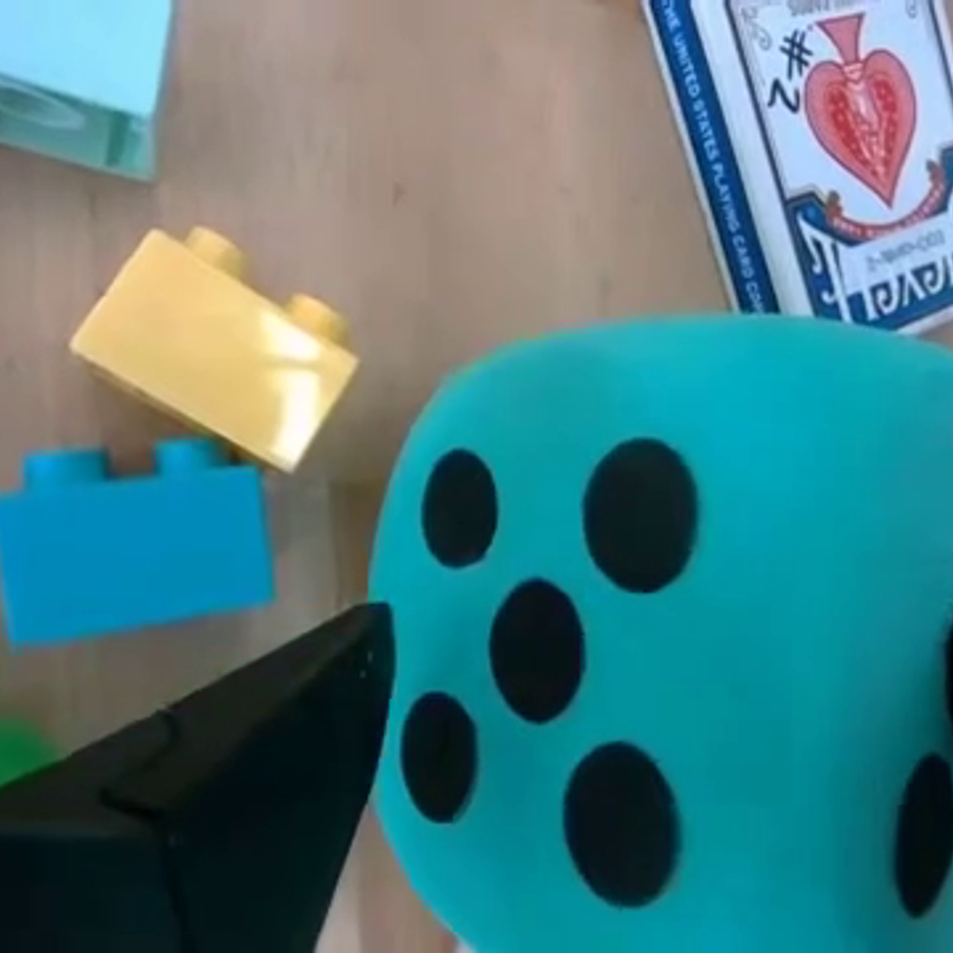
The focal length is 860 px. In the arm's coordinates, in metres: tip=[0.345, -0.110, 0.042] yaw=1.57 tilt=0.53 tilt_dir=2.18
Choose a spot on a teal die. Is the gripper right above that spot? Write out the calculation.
Teal die: at (713, 501)
Where the gripper would land: (666, 632)
Error right in the image ≈ -0.006 m (measured in the arm's xy plane; from this camera angle, the point appears right of the landing spot)
Error up in the image ≈ 0.018 m
Image right, in the arm's axes = (cos(yaw), sin(yaw)) = (cos(1.57), sin(1.57)) = (0.001, 1.000)
Image up, in the arm's axes = (-sin(yaw), cos(yaw)) = (-1.000, 0.001)
Move = error right × image right + error up × image up = -0.006 × (0.001, 1.000) + 0.018 × (-1.000, 0.001) = (-0.018, -0.006) m
Target = tip + move = (0.345, -0.110) + (-0.018, -0.006) = (0.327, -0.116) m
Distance to move = √((-0.018)² + (-0.006)²) = 0.019 m
Lined up (within 0.02 m)? 0.019 < 0.02, so yes
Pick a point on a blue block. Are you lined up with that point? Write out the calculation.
Blue block: at (136, 551)
Where the gripper would land: (666, 632)
Error right in the image ≈ -0.061 m
Error up in the image ≈ 0.010 m
Image right, in the arm's axes = (cos(yaw), sin(yaw)) = (cos(1.57), sin(1.57)) = (0.001, 1.000)
Image up, in the arm's axes = (-sin(yaw), cos(yaw)) = (-1.000, 0.001)
Move = error right × image right + error up × image up = -0.061 × (0.001, 1.000) + 0.010 × (-1.000, 0.001) = (-0.010, -0.061) m
Target = tip + move = (0.345, -0.110) + (-0.010, -0.061) = (0.335, -0.171) m
Distance to move = √((-0.010)² + (-0.061)²) = 0.062 m
Lined up (within 0.02 m)? 0.062 ≥ 0.02, so no
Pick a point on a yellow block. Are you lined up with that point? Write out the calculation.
Yellow block: at (242, 361)
Where the gripper would land: (666, 632)
Error right in the image ≈ -0.048 m
Error up in the image ≈ 0.035 m
Image right, in the arm's axes = (cos(yaw), sin(yaw)) = (cos(1.57), sin(1.57)) = (0.001, 1.000)
Image up, in the arm's axes = (-sin(yaw), cos(yaw)) = (-1.000, 0.001)
Move = error right × image right + error up × image up = -0.048 × (0.001, 1.000) + 0.035 × (-1.000, 0.001) = (-0.035, -0.048) m
Target = tip + move = (0.345, -0.110) + (-0.035, -0.048) = (0.310, -0.158) m
Distance to move = √((-0.035)² + (-0.048)²) = 0.059 m
Lined up (within 0.02 m)? 0.059 ≥ 0.02, so no
